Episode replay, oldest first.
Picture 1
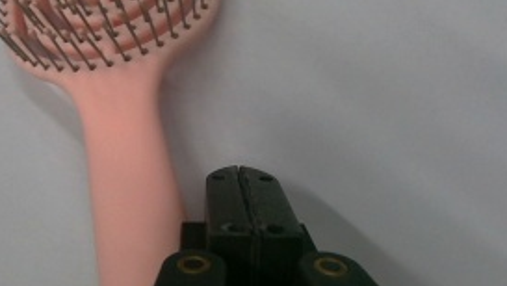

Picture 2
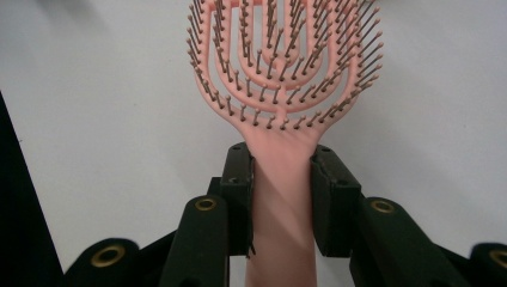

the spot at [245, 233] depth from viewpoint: 7 cm
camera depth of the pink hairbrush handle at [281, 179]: 9 cm
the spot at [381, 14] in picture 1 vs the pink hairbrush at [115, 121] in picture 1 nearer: the pink hairbrush at [115, 121] in picture 1
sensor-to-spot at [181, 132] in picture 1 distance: 12 cm
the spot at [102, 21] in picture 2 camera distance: 25 cm
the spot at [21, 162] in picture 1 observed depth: 11 cm
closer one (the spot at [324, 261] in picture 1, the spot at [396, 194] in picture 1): the spot at [324, 261] in picture 1
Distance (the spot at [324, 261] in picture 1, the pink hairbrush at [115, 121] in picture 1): 6 cm
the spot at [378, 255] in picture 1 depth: 11 cm
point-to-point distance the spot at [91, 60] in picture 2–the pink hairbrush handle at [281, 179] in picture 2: 22 cm
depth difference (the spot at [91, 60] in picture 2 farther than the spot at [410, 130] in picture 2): 6 cm
